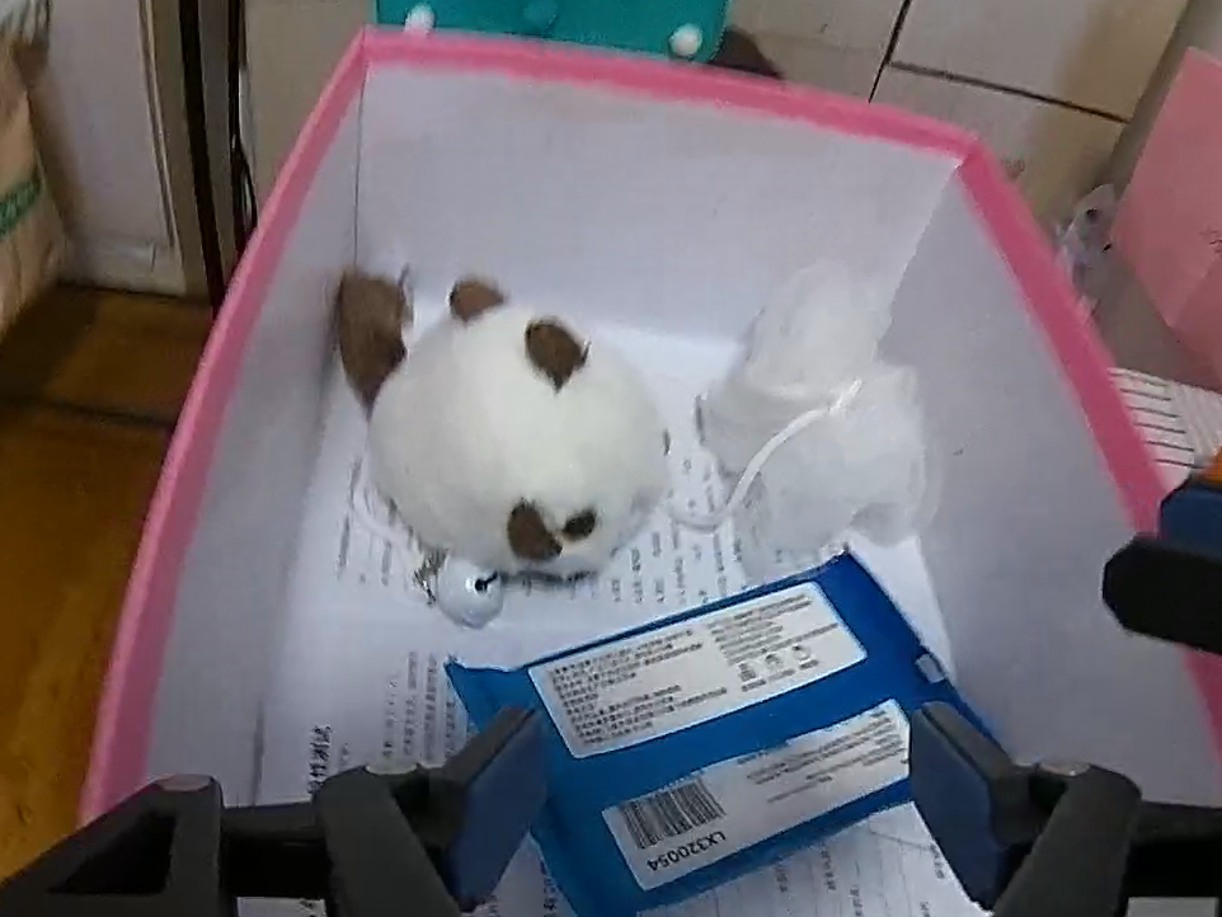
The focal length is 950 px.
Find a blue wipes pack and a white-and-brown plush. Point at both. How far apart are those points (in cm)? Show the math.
Blue wipes pack: pixel (717, 739), depth: about 23.3 cm
White-and-brown plush: pixel (518, 442), depth: about 22.3 cm
Difference across the image: about 8.8 cm
Depth difference = 23.3 - 22.3 = 1.0 cm
Total distance = sqrt(difference across the image^2 + depth difference^2) = sqrt(8.8^2 + 1.0^2) = 8.9 cm
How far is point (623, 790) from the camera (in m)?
0.216
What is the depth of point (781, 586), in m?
0.276
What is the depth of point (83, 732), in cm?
79.6
